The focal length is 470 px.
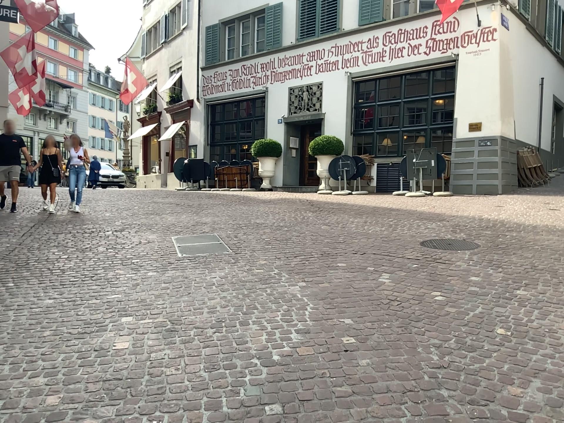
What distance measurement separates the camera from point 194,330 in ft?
11.2

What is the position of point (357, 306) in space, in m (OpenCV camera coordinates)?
(0.66, 0.79, 3.92)

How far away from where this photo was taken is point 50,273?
15.9ft

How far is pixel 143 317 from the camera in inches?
145

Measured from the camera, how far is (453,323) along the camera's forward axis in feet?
11.5

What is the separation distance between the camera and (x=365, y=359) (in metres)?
2.94

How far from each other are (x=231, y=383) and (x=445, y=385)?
120cm

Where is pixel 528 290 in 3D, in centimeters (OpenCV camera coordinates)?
(224, 70, 418)

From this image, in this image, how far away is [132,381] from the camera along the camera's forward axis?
2.69m

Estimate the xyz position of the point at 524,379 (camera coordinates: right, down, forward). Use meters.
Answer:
(1.41, 0.96, 2.69)

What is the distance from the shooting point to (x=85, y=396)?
2.53m

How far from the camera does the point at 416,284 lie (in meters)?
4.52

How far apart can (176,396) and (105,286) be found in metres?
2.23

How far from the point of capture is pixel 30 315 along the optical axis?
374 centimetres

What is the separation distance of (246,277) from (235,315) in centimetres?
106

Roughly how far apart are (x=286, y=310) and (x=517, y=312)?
1806 millimetres

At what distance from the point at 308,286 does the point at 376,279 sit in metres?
0.73
